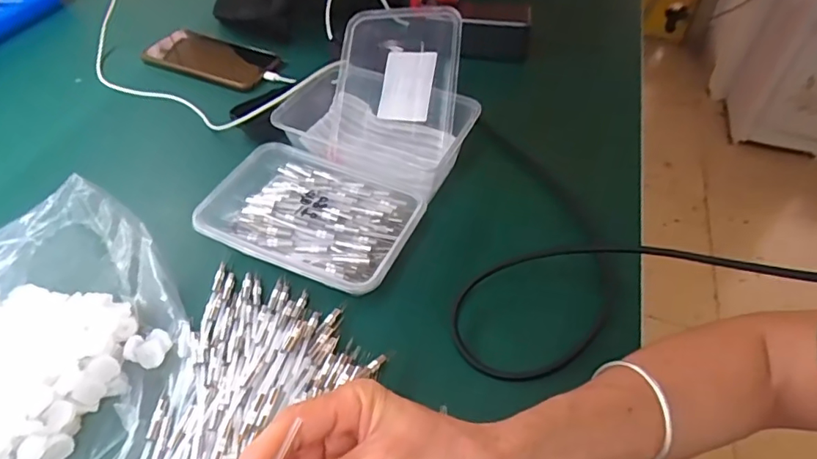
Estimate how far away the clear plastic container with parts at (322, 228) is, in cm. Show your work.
Endpoints: (222, 180), (401, 252)
Actual size ≈ 16.5 cm
Apparent size = √((401 - 222)² + (252 - 180)²) = 193 px
Focal length ≈ 530 px
Distance = focal length · actual size / apparent size = 530 · 16.5 / 193 = 45.3 cm
